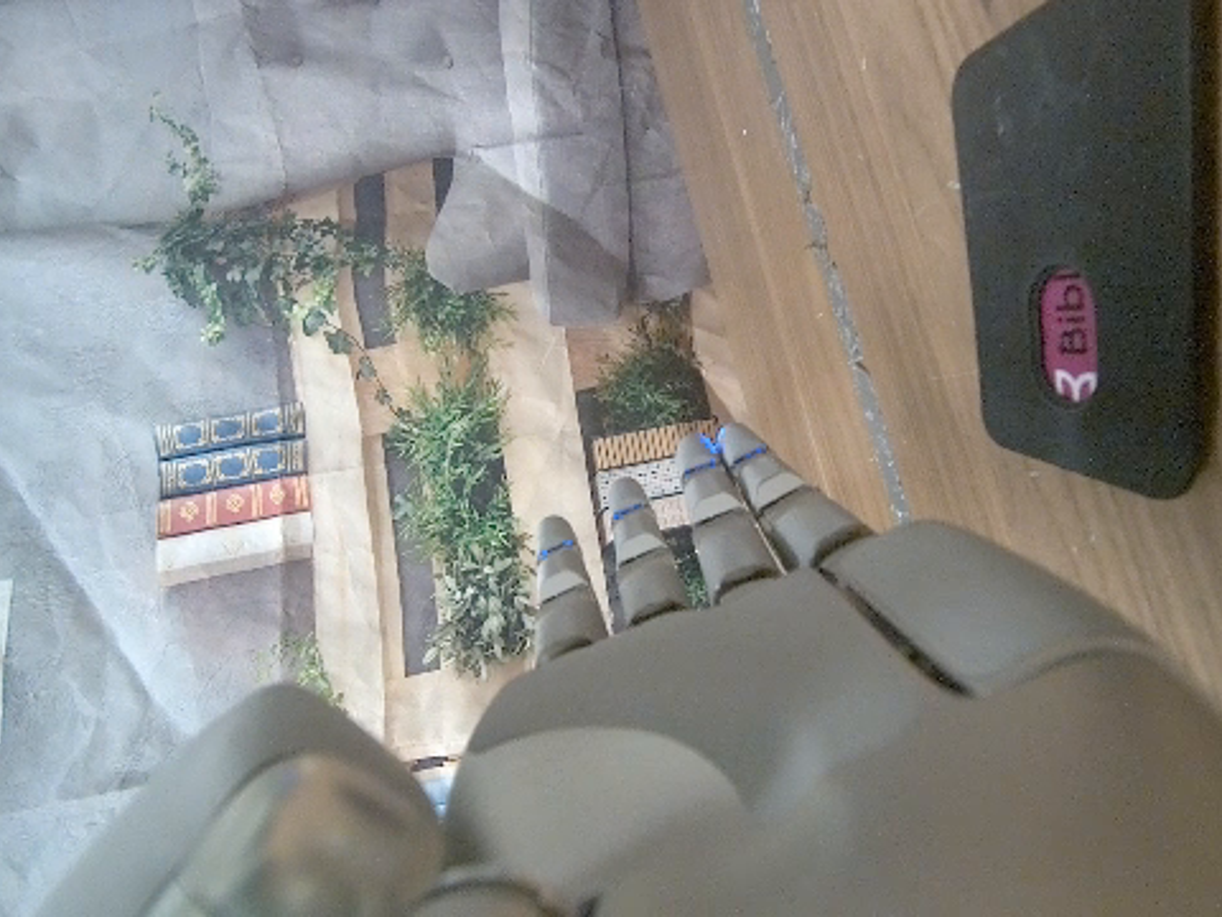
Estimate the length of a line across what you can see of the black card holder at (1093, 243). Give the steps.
Real size ≈ 5.8 cm
Edge pixels: (968, 249), (1213, 249)
Apparent size = 1213 - 968 = 245 px
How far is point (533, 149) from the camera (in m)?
0.577
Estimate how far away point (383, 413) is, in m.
0.523
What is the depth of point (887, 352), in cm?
23.8
